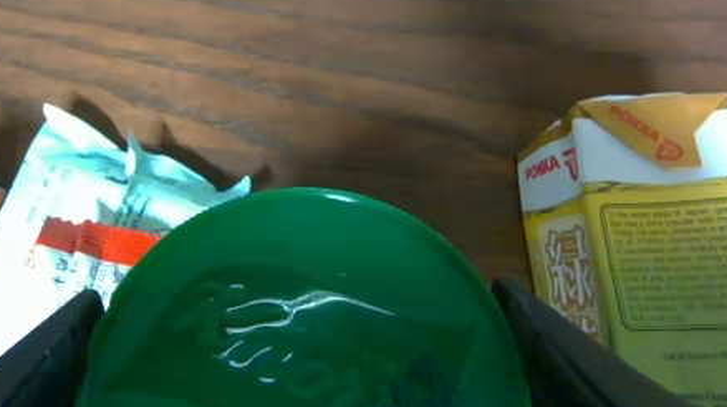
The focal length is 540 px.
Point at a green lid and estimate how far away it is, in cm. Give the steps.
Position in the image: (302, 323)
Edge pixels: (106, 313), (500, 313)
Size in the image = 500 - 106 = 394 px
Physical size ≈ 5.6 cm
Distance = focal length · physical size / size in the image = 540 · 5.6 / 394 = 7.7 cm
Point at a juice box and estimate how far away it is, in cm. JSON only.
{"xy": [648, 234], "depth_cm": 12.4}
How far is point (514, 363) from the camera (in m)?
0.067
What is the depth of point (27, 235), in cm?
16.9
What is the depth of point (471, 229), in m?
0.178
